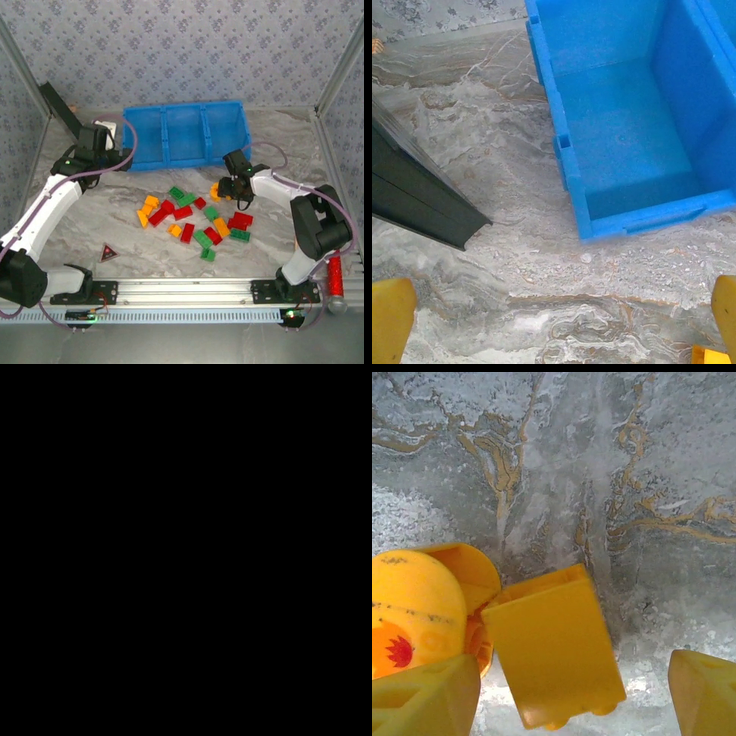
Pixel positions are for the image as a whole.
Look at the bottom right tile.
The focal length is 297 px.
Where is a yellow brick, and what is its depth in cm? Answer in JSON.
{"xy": [551, 645], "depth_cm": 8.4}
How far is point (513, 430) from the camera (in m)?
0.110
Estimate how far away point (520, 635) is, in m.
0.084
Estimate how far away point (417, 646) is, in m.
0.088
